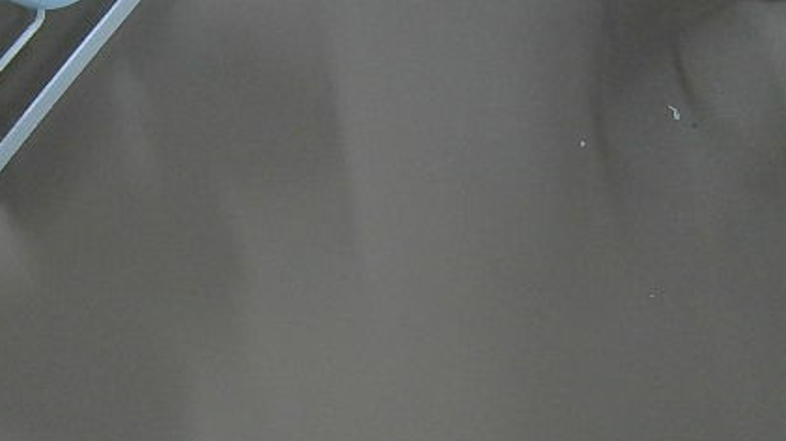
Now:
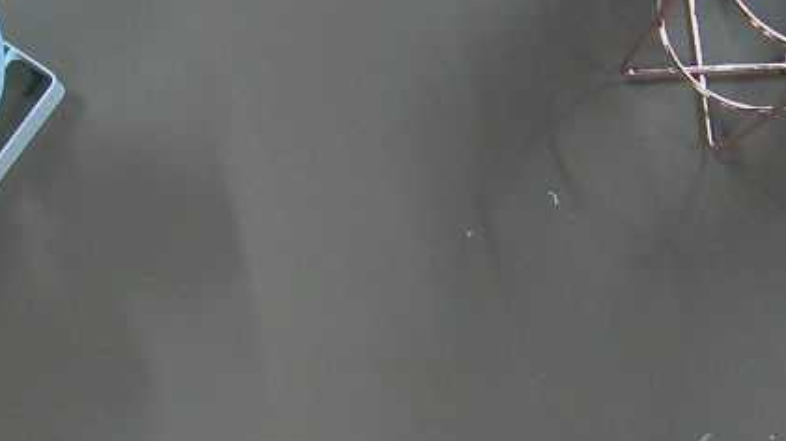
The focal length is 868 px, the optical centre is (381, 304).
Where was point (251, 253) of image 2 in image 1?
[353, 146]
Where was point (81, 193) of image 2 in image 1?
[180, 71]
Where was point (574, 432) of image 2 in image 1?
[677, 357]
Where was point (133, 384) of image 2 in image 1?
[224, 272]
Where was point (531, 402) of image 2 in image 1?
[634, 323]
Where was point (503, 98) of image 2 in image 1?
[627, 3]
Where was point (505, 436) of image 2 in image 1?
[605, 356]
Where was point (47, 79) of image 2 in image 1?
out of view
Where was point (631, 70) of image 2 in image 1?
out of view
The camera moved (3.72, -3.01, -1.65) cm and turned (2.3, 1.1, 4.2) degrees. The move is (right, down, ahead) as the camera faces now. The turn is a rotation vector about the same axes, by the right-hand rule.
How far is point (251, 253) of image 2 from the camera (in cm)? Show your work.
In image 1: (353, 146)
Lens distortion: small
Corrected for the turn = (353, 146) rotated by (-2.3, -1.1, -4.2) degrees = (326, 185)
Disparity in x = 326 − 251 = 75 px
Pixels from centre = 326 − 381 = -55 px
Depth = (focal length × move right − pixels from centre × move ahead) / disparity = (868 × 3.72 − (-55) × (-1.65)) / 75 = (3228.96 − 90.75) / 75 = 3138.21 / 75 = 41.8 cm
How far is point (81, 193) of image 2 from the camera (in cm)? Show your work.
In image 1: (180, 71)
Lens distortion: small
Corrected for the turn = (180, 71) rotated by (-2.3, -1.1, -4.2) degrees = (149, 123)
Disparity in y = 123 − 193 = -70 px
Pixels from centre = 123 − 304 = -181 px
Depth = (focal length × move down − pixels from centre × move ahead) / disparity = (868 × (-3.01) − (-181) × (-1.65)) / (-70) = (-2612.68 − 298.65) / (-70) = -2911.33 / (-70) = 41.6 cm
